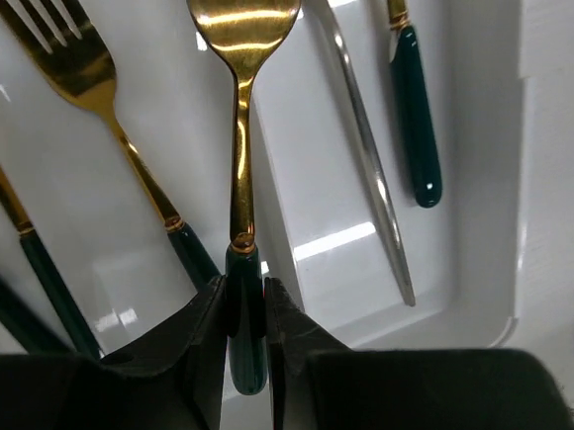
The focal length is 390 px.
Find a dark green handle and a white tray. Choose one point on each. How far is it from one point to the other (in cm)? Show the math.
Dark green handle: pixel (417, 126), depth ≈ 17.0 cm
White tray: pixel (102, 232), depth ≈ 15.8 cm
Gap in the image plane ≈ 14.2 cm
Depth gap = 17.0 − 15.8 = 1.2 cm
Straight-line distance = √(gap in the image plane² + depth gap²) = √(14.2² + 1.2²) = 14.3 cm
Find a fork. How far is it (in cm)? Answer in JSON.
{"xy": [75, 64], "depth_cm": 13.3}
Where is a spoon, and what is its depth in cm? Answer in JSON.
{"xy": [244, 32], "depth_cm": 11.1}
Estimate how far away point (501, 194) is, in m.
0.18
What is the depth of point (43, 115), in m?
0.14
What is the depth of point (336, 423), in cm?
3.0
